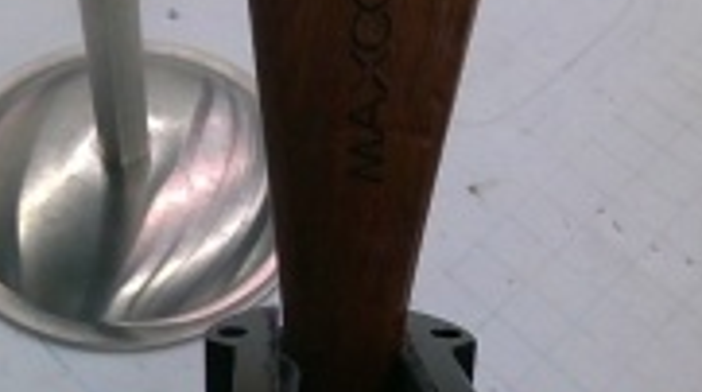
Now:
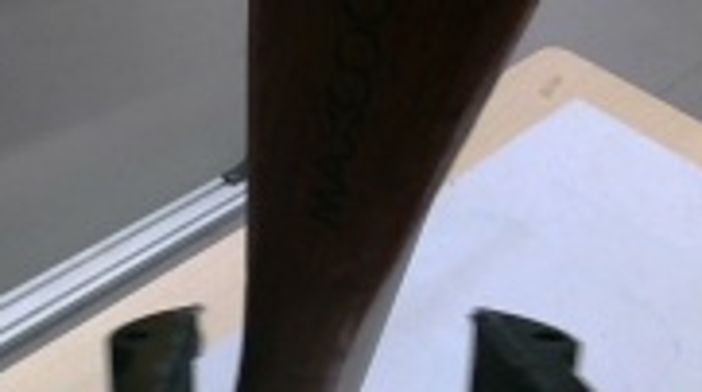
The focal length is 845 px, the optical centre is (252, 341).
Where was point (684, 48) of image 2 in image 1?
out of view
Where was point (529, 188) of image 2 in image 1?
out of view
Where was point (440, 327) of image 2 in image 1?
out of view
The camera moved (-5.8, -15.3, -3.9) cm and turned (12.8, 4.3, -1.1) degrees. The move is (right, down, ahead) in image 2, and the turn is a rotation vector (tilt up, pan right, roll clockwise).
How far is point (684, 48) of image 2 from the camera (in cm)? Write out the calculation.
Same point in image 1: out of view, so can't triangulate
Depth ≈ 220.6 cm
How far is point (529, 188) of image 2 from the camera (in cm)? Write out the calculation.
Same point in image 1: out of view, so can't triangulate
Depth ≈ 64.7 cm
